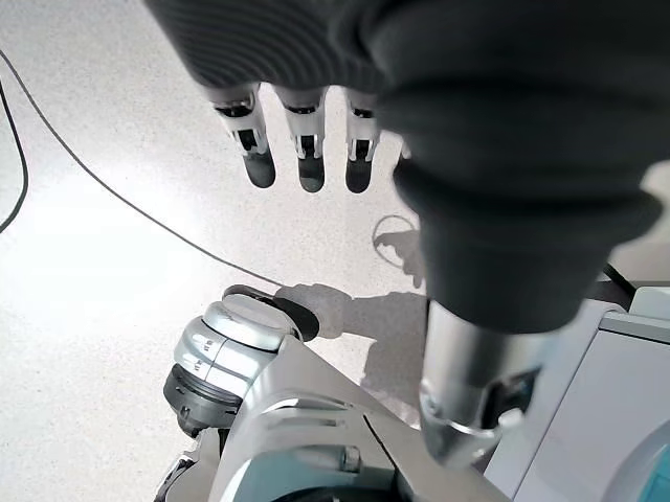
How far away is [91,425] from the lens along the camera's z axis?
54.5 cm

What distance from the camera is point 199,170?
593 millimetres

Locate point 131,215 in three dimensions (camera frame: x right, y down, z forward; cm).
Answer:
(-34.6, -10.5, 56.7)

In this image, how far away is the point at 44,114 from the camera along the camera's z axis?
1.785 feet

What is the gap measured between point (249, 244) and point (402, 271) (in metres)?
0.329

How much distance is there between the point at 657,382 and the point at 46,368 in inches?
37.03

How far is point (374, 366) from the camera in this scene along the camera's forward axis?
68.0cm

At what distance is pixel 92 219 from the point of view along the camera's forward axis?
1.818 feet

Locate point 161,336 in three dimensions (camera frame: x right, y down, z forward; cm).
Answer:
(-29.6, 10.8, 57.2)

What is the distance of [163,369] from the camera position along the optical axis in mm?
568

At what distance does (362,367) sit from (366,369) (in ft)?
0.034

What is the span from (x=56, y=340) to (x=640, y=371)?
92.6 cm

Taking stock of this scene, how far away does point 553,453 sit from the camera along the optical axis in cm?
52.0

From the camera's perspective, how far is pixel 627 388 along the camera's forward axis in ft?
1.588

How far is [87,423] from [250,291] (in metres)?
0.344

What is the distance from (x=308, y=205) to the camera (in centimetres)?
65.2

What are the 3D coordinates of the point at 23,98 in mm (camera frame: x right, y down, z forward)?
(-509, -295, 538)

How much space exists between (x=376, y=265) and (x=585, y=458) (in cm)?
45.8
